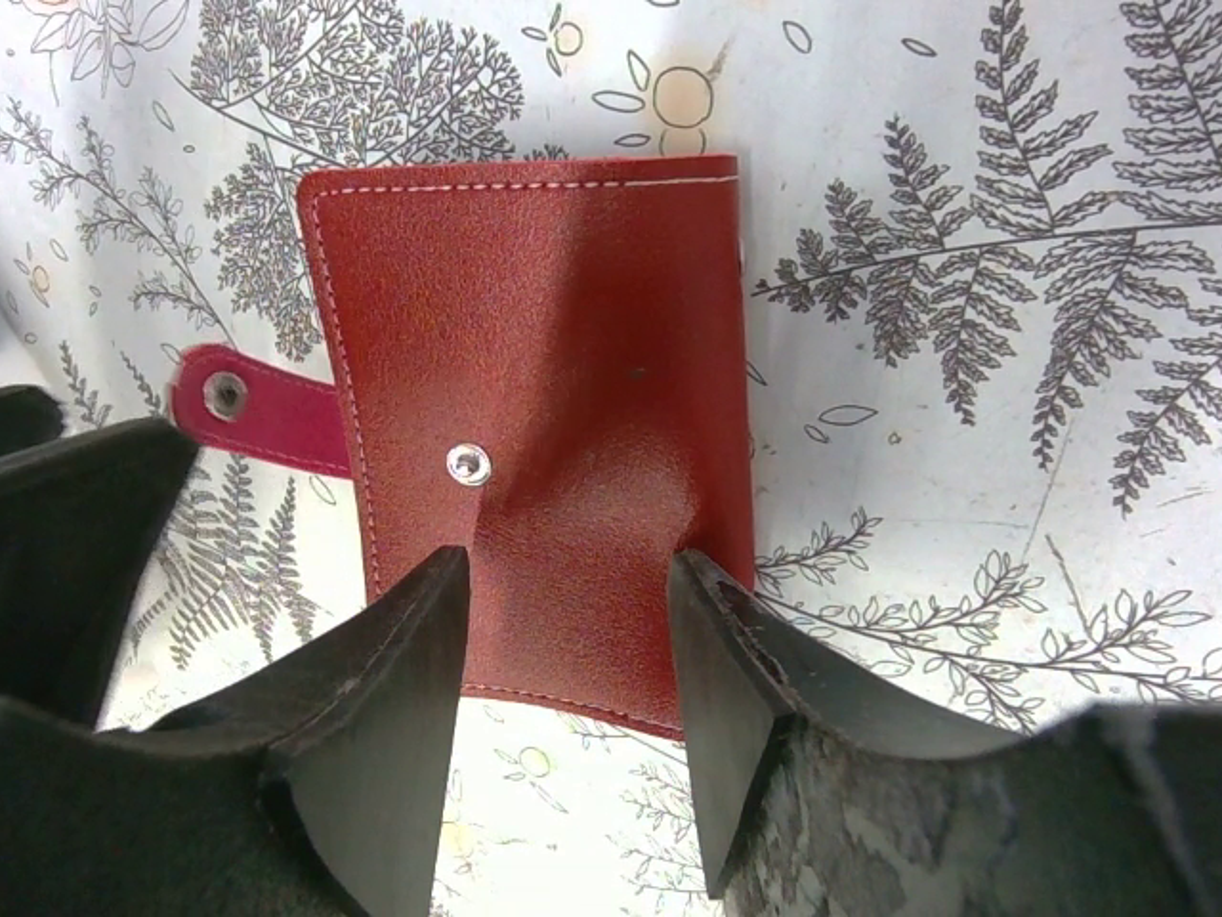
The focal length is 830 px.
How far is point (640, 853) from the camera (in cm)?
18.7
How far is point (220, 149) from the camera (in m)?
0.193
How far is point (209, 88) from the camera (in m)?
0.190
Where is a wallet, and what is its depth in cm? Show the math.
Location: (527, 415)
Endpoints: (271, 461), (746, 444)
Size in pixels = sqrt((746 - 271)^2 + (461 - 444)^2) = 475 px
Physical size: about 9.0 cm
Distance = focal length * physical size / size in pixels = 830 * 9.0 / 475 = 15.7 cm
